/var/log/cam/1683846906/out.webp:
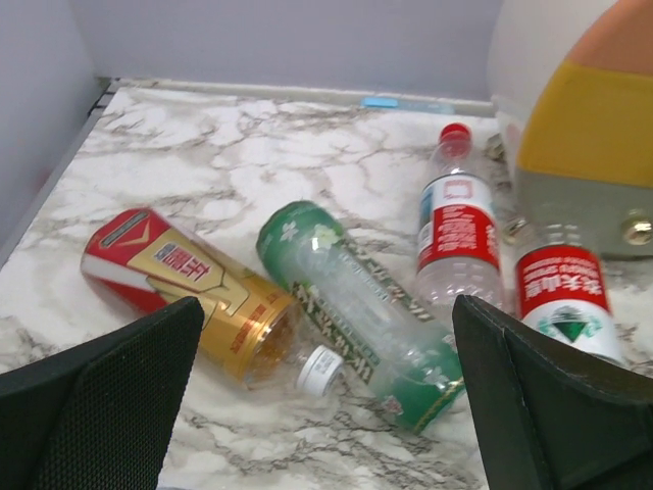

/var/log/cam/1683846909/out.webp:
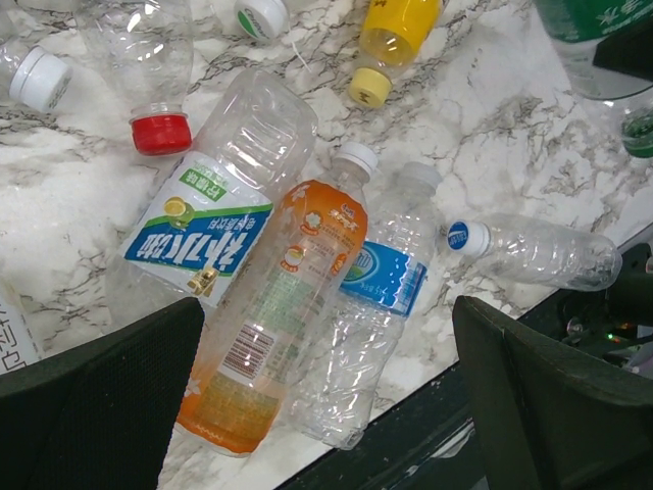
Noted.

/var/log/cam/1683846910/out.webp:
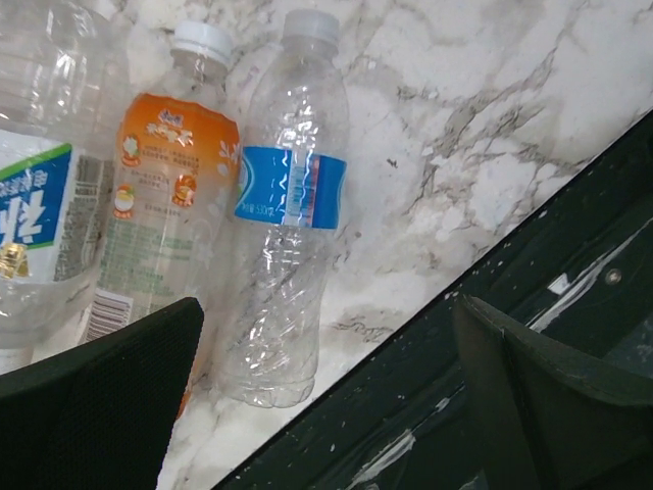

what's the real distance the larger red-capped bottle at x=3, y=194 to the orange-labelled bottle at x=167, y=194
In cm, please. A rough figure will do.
7
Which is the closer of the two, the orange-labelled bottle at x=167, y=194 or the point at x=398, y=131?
orange-labelled bottle at x=167, y=194
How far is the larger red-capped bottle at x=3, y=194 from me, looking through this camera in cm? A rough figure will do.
21
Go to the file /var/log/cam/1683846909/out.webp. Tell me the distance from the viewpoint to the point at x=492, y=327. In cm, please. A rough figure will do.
11
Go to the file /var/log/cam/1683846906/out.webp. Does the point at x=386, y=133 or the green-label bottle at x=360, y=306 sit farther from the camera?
point at x=386, y=133
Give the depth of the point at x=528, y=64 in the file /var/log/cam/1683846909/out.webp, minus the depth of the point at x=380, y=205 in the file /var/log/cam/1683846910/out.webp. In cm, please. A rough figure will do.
16
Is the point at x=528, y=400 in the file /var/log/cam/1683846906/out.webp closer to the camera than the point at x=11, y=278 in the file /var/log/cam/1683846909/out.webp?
Yes.
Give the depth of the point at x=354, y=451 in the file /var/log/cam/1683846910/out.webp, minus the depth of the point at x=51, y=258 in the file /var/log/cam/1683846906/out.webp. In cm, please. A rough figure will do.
-5
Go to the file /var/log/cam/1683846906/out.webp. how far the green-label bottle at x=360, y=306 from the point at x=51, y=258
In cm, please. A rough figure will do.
26
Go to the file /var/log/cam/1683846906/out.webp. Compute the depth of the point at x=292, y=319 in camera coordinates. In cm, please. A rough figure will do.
28
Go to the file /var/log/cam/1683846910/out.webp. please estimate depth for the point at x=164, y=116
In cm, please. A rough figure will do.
22
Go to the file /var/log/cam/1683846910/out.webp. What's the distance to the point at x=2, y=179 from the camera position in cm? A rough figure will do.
21
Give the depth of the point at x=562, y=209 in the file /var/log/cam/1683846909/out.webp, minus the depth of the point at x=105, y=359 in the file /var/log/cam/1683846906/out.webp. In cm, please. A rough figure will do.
40
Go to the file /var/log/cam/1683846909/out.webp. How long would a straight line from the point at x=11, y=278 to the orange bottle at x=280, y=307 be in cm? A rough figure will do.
16
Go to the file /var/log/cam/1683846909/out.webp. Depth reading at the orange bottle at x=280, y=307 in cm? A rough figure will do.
27
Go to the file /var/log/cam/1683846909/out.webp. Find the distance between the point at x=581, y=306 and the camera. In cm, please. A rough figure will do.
50
